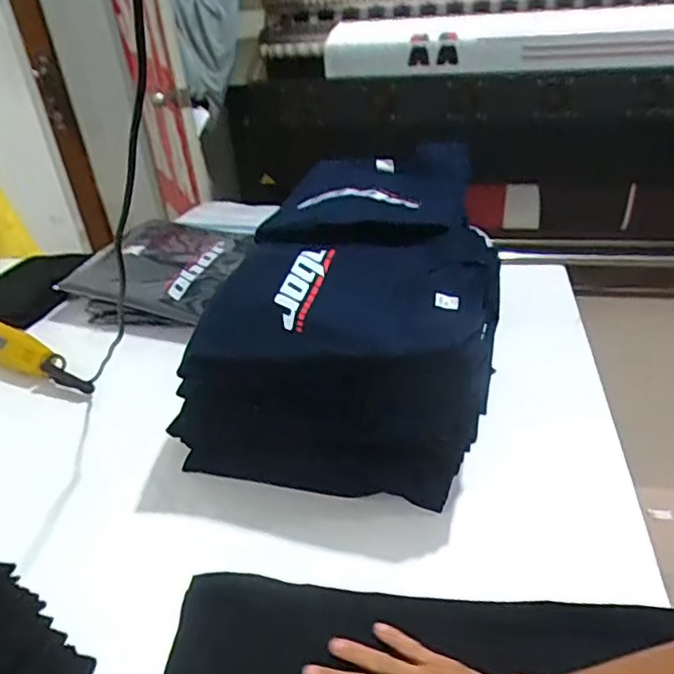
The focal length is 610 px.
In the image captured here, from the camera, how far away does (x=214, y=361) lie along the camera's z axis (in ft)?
2.392

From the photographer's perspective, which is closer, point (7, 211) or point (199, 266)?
point (199, 266)

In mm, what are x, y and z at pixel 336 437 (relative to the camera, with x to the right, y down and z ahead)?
(-1, 122, 733)

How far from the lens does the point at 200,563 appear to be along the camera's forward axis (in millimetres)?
705

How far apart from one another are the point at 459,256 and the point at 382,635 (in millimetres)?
463

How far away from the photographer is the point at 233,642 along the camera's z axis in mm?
595

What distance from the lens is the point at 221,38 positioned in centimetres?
218.4

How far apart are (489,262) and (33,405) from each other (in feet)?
2.374

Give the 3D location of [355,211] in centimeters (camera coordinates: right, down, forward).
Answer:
(3.0, -20.2, 96.9)

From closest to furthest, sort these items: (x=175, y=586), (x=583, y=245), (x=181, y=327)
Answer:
(x=175, y=586) < (x=181, y=327) < (x=583, y=245)

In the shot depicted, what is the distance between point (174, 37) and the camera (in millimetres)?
1739

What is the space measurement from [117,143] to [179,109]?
789 mm

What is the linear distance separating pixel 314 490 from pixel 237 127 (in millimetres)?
2033

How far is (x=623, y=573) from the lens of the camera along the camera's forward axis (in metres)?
1.183

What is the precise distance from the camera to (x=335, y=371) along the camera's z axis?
0.679m

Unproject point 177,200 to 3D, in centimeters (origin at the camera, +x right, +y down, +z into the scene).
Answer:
(-60.1, -51.4, 227.2)

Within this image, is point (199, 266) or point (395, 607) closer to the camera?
point (395, 607)

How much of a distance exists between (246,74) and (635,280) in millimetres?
1711

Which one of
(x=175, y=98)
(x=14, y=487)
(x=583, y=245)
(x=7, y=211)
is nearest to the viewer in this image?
(x=14, y=487)

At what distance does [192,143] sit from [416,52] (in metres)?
0.750

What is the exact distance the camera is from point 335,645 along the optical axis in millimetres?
587

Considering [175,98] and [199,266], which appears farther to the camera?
[175,98]

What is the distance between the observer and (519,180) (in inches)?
78.42
